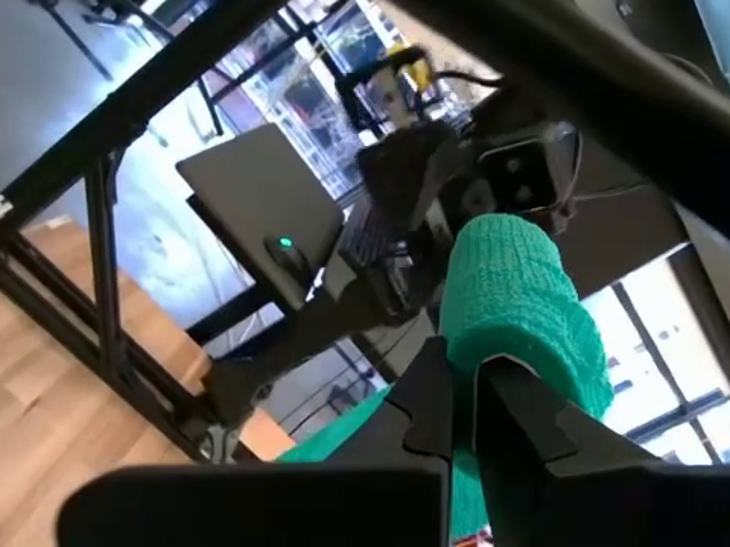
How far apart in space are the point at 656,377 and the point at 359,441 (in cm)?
433.2

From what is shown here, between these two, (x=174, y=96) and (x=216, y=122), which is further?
(x=216, y=122)

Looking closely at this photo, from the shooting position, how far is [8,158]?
1795mm

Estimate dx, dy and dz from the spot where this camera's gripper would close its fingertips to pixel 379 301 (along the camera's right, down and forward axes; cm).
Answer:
(-0.1, 1.8, 53.6)

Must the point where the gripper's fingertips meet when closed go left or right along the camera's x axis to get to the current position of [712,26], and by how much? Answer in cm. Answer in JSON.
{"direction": "right", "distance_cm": 194.8}

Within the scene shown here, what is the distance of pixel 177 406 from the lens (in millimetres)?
772

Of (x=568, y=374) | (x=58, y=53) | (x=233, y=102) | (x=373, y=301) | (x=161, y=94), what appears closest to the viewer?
(x=568, y=374)

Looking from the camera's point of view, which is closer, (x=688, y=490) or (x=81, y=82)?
(x=688, y=490)

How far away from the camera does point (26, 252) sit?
0.713 metres

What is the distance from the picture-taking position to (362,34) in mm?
3107

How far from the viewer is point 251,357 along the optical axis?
71.3 centimetres

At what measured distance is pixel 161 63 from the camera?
54.2 centimetres

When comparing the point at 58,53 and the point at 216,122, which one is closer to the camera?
the point at 58,53

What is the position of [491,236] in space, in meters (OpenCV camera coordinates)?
(0.036, -0.010, 0.133)

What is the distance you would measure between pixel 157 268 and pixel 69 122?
2.326 feet

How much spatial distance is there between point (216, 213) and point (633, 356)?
11.973ft

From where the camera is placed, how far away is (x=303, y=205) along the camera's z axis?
4.201 ft

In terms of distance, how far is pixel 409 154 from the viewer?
0.267 metres

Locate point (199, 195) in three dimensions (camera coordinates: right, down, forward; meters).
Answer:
(-0.305, -0.147, 0.953)

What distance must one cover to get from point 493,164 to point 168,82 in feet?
1.344

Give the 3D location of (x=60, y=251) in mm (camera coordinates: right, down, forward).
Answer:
(-455, -33, 783)

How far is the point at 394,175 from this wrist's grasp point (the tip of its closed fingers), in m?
0.178

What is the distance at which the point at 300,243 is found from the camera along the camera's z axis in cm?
113.6

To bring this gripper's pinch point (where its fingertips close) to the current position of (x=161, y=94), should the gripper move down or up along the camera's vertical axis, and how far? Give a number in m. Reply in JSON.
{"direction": "up", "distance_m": 0.214}

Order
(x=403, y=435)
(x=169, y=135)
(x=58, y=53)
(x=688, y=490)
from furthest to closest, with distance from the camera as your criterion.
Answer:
1. (x=169, y=135)
2. (x=58, y=53)
3. (x=403, y=435)
4. (x=688, y=490)

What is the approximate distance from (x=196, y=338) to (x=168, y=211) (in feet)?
3.291

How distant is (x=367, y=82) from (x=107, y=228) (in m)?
0.488
